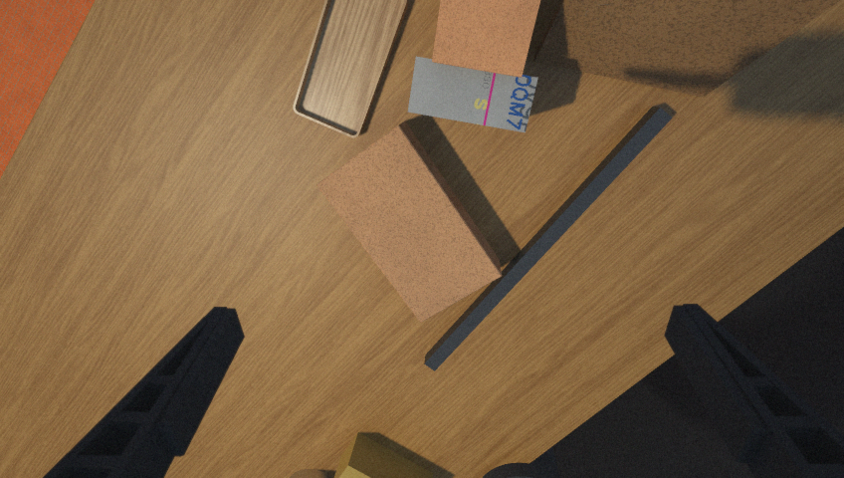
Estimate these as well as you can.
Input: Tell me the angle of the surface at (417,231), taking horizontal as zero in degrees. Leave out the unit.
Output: 0
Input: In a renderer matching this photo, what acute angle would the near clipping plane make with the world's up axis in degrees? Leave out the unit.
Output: 70
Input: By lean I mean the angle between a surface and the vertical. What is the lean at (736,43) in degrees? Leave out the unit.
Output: 27
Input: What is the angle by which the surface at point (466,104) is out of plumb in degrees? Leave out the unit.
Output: 90
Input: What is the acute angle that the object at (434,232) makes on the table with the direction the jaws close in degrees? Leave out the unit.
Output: 57
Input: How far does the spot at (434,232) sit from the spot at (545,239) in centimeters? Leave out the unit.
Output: 9.2
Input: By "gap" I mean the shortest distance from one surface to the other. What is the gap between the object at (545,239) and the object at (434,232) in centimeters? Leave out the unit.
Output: 1.0
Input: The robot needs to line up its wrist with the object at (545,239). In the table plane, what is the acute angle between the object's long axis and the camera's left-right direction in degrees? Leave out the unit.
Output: 53
